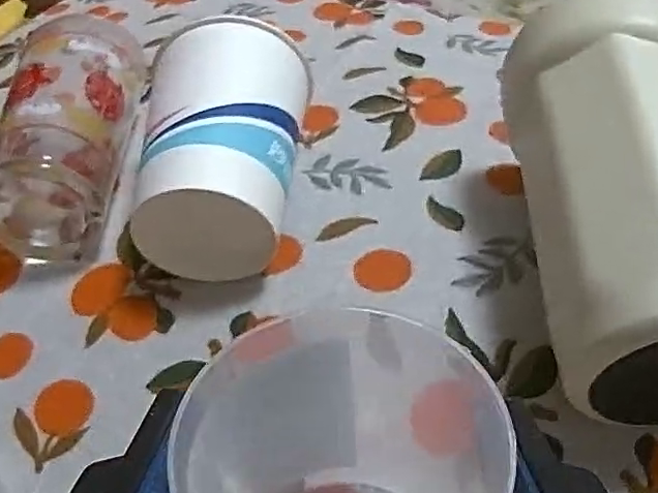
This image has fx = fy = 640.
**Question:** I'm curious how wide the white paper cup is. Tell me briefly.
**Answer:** I'd put it at 5.3 cm.

